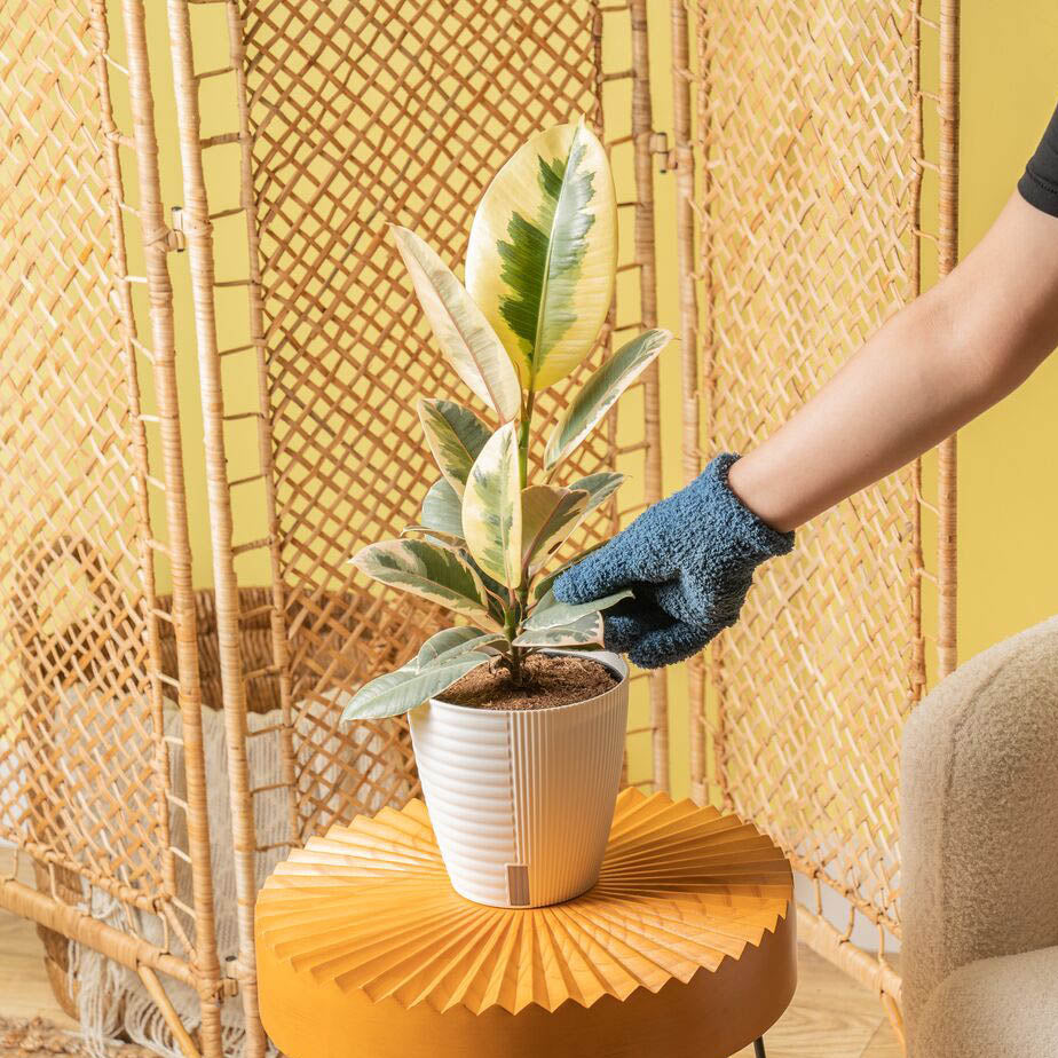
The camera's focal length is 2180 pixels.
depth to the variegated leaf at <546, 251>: 1.43 m
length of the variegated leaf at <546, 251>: 0.17 m
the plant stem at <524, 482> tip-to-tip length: 0.20 m
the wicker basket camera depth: 2.34 m
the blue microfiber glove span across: 0.12 m
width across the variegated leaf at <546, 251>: 0.10 m
